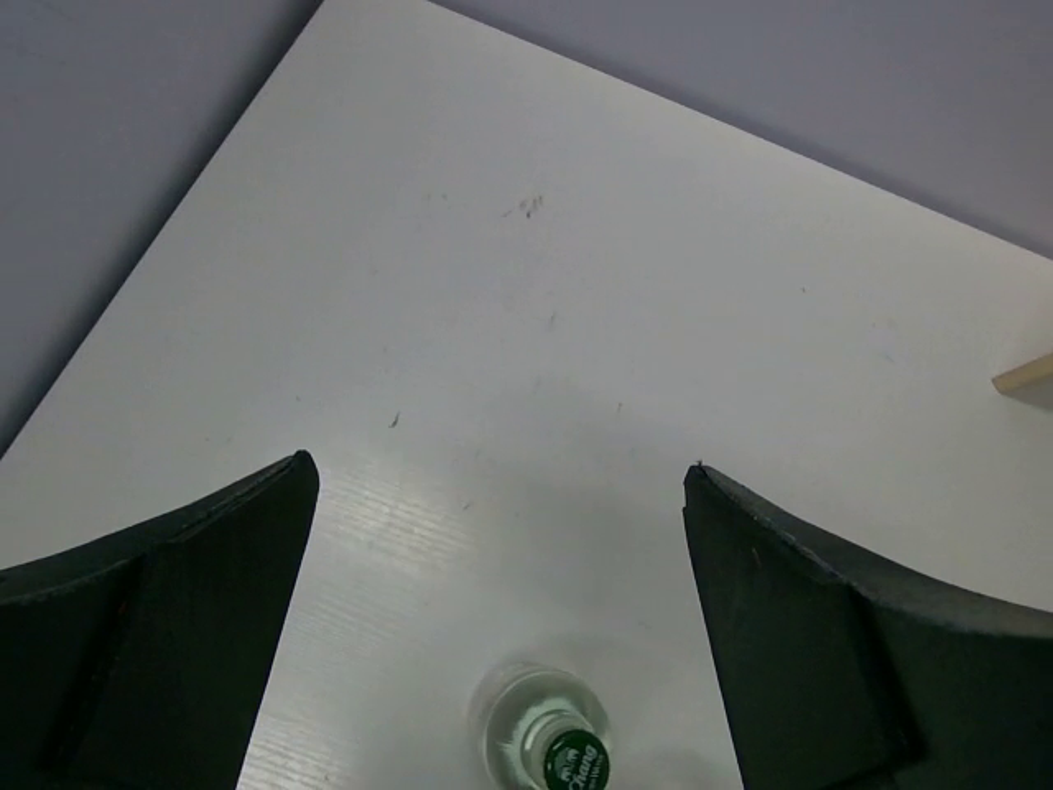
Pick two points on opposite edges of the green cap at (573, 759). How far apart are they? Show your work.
Actual size: about 2.6 cm
Opposite edges: (545, 759), (609, 759)
Size in the image = 609 - 545 = 64 px
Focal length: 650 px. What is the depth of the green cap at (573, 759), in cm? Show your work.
Distance = focal length * actual size / size in the image = 650 * 2.6 / 64 = 26.4 cm
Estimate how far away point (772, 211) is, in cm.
57.7
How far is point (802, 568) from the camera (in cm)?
8.7
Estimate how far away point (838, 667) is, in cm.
7.6
